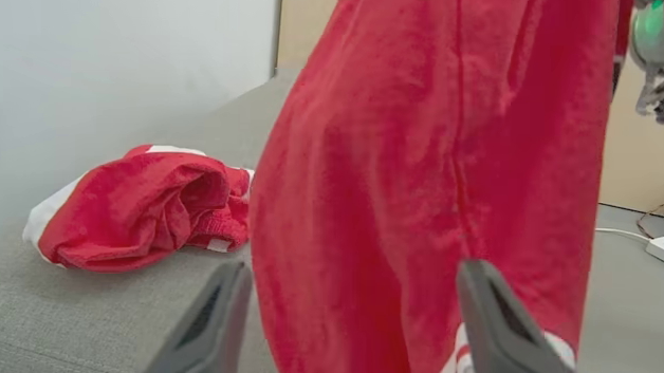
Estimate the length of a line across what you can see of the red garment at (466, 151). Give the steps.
Real span ≈ 13.5 cm
Edges: (277, 119), (600, 175)
Span in pixels = √((600 - 277)² + (175 - 119)²) = 328 px
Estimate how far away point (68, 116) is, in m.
0.821
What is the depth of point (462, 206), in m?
0.184
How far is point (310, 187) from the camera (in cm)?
20.8
